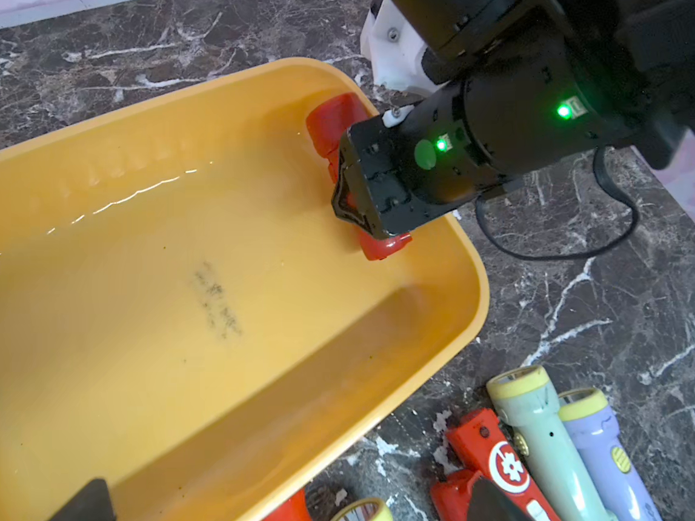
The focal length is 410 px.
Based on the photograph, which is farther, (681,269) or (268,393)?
(681,269)

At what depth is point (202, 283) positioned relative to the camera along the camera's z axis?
12.01 inches

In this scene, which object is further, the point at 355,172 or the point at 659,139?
the point at 355,172

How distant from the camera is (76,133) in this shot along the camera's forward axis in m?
0.243

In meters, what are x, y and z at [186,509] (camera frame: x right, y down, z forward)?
(-0.104, 0.149, 0.245)

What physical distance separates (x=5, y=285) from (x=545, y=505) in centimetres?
40.9

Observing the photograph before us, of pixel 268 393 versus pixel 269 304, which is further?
pixel 269 304

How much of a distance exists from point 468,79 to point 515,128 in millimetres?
34

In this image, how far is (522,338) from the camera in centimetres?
39.8

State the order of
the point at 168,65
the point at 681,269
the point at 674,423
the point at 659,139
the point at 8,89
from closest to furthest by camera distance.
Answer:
1. the point at 659,139
2. the point at 8,89
3. the point at 168,65
4. the point at 674,423
5. the point at 681,269

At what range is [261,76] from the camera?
32.4cm

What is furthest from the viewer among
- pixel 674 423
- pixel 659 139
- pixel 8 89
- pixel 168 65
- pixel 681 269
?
pixel 681 269

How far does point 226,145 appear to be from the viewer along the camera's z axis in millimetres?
350

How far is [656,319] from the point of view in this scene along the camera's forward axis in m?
0.465

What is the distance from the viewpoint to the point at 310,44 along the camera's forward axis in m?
0.445

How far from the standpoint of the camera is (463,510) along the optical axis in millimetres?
290

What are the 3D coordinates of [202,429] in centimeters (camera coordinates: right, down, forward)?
(-10.2, 11.0, 26.9)

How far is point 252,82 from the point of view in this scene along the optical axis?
32.3 cm

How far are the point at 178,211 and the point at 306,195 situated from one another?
11.3 centimetres

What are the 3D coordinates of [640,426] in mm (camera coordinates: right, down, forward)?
(260, 141, 408)

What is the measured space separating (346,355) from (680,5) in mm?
259

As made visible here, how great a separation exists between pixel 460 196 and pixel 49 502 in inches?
11.74

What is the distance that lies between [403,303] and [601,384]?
0.204m
